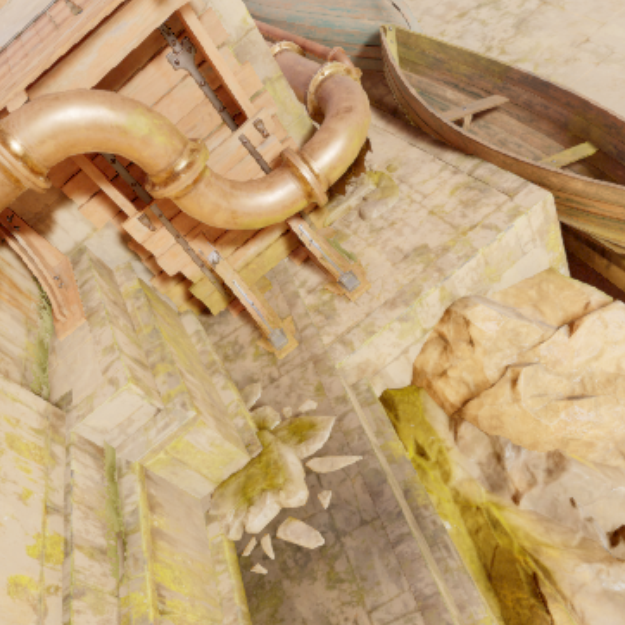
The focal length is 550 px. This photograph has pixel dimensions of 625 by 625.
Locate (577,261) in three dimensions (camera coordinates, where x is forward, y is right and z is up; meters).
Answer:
(7.31, 3.36, 0.62)

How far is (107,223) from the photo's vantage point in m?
6.31

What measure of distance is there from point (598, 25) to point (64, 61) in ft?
24.4

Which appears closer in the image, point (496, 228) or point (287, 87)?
point (496, 228)

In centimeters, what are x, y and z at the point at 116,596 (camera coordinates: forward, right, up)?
(372, -140, -202)

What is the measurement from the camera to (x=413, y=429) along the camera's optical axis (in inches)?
236

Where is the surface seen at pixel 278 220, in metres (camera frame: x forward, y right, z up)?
(6.18, -0.39, 1.00)

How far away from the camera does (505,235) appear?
5.87 meters

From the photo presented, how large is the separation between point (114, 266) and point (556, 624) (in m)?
5.80

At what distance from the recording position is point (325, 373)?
5.77 meters

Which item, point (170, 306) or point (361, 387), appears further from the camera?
point (170, 306)

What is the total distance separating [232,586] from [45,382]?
2483mm

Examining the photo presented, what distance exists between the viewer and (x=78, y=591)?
3441 millimetres

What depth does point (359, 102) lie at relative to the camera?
637cm

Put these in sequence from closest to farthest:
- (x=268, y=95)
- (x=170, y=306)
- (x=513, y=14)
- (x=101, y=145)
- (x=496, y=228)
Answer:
1. (x=101, y=145)
2. (x=496, y=228)
3. (x=268, y=95)
4. (x=170, y=306)
5. (x=513, y=14)

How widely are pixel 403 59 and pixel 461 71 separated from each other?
3.16ft

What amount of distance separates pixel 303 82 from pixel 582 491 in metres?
5.66

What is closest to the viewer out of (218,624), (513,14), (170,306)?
(218,624)

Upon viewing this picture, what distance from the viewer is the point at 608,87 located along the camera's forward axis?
7.86 m

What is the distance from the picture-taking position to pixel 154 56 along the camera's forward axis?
5677mm

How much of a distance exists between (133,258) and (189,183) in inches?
69.2

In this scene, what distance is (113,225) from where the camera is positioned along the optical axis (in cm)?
634

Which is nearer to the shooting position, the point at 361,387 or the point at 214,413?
the point at 214,413
